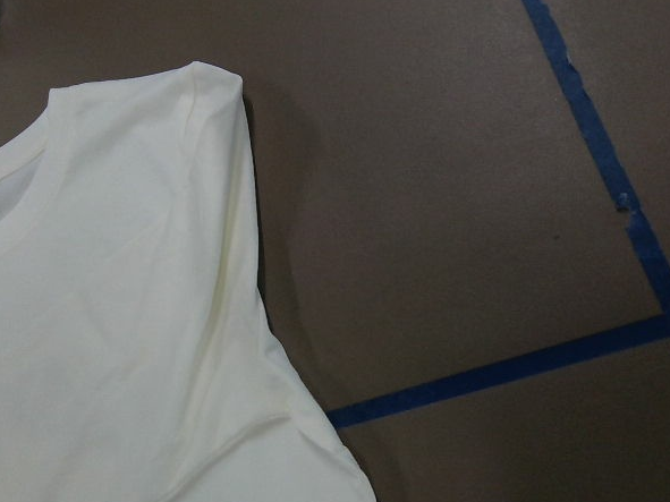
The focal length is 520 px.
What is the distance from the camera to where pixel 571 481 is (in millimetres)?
227

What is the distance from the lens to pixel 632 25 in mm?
254

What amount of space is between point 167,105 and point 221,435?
212 mm

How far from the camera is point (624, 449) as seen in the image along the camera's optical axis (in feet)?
0.73

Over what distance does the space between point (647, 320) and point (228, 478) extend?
0.727 feet

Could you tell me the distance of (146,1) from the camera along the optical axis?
382 millimetres

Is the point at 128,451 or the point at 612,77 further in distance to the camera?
the point at 128,451

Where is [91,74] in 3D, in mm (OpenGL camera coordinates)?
(-181, 131, -389)

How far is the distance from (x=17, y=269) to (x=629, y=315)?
15.23 inches

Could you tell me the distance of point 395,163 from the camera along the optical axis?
286mm

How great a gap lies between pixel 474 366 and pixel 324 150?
0.14 meters

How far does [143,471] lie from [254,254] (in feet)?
0.46

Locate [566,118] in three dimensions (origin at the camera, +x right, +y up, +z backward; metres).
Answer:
(0.114, 0.066, -0.257)

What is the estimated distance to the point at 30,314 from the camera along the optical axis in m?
0.36

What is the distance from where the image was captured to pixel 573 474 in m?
0.23

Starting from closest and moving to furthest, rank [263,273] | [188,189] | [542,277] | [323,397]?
[542,277]
[323,397]
[263,273]
[188,189]

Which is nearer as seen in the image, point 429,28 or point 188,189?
point 429,28

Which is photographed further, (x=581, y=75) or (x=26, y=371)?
(x=26, y=371)

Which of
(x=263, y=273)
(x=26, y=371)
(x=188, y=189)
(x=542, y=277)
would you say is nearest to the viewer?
(x=542, y=277)

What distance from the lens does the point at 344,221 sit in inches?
11.44

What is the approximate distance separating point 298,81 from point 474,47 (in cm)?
10.5

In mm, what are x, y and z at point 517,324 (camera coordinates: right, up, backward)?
(86, -35, -247)

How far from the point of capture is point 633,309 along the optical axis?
231 millimetres
